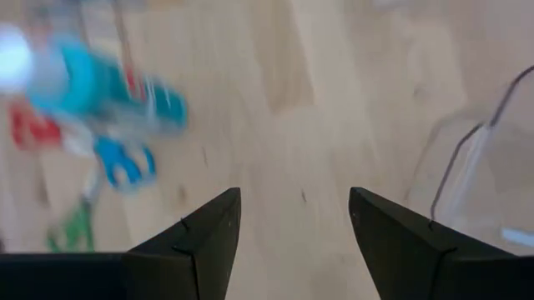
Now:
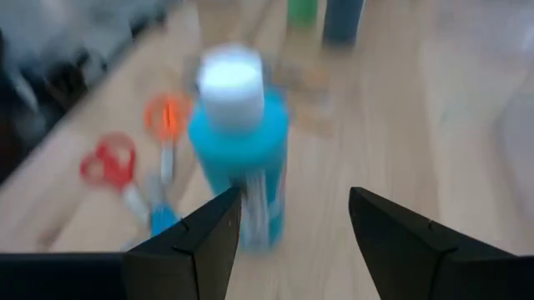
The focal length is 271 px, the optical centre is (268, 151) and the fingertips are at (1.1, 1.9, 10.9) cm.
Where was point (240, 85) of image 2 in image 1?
[19, 70]
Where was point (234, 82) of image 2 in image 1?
[14, 69]
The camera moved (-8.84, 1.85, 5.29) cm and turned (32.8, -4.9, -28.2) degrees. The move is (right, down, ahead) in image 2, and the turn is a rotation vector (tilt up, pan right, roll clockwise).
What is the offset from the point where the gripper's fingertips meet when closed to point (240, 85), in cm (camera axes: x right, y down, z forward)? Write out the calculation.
In image 1: (19, 70)
Lens distortion: small
Without the rotation = (19, 70) rotated by (-32.8, 4.9, 28.2) degrees = (102, 136)
Parallax in x = 102 − 240 = -138 px
Pixels from centre = 102 − 268 = -166 px
Depth = (focal length × move right − pixels from centre × move ahead) / parallax = (271 × (-8.84) − (-166) × 5.29) / (-138) = (-2395.64 − (-878.14)) / (-138) = -1517.5 / (-138) = 11.0 cm
Right of the camera = (x − centre x) × depth / focal length = (240 − 268) × 11.0 / 271 = -1.1 cm
Down from the camera = (y − centre y) × depth / focal length = (85 − 151) × 11.0 / 271 = -2.7 cm
Offset = (right, down, depth) − fingertips = (-1.1, -2.7, 11.0) − (1.1, 1.9, 10.9) = (-2.2, -4.6, 0.1) cm
Between the fingers? no
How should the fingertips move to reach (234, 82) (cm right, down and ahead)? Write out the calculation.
In image 1: (14, 69)
Lens distortion: small
Without the rotation = (14, 69) rotated by (-32.8, 4.9, 28.2) degrees = (99, 133)
Parallax in x = 99 − 234 = -135 px
Pixels from centre = 99 − 268 = -169 px
Depth = (focal length × move right − pixels from centre × move ahead) / parallax = (271 × (-8.84) − (-169) × 5.29) / (-135) = (-2395.64 − (-894.01)) / (-135) = -1501.63 / (-135) = 11.1 cm
Right of the camera = (x − centre x) × depth / focal length = (234 − 268) × 11.1 / 271 = -1.4 cm
Down from the camera = (y − centre y) × depth / focal length = (82 − 151) × 11.1 / 271 = -2.8 cm
Offset = (right, down, depth) − fingertips = (-1.4, -2.8, 11.1) − (1.1, 1.9, 10.9) = (-2.5, -4.7, 0.2) cm
Between the fingers? no
